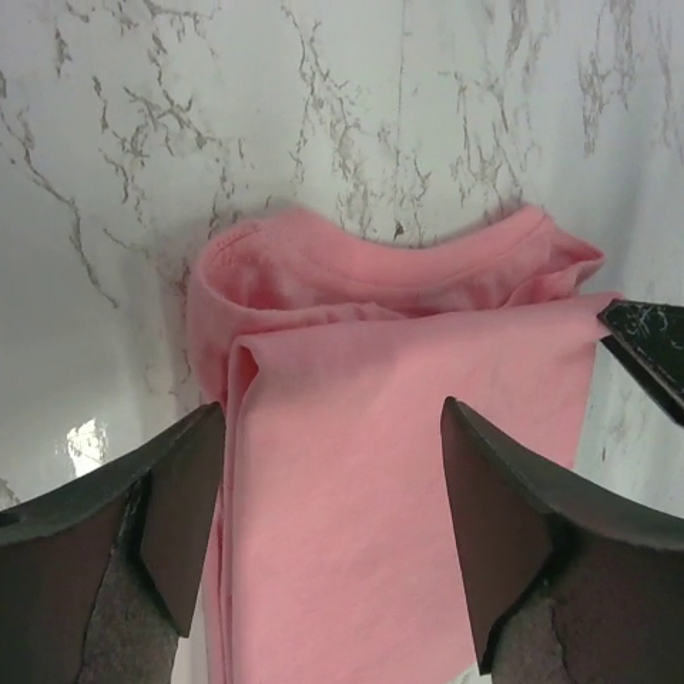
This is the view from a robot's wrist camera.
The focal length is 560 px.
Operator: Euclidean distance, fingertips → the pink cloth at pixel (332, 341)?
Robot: approximately 0.026 m
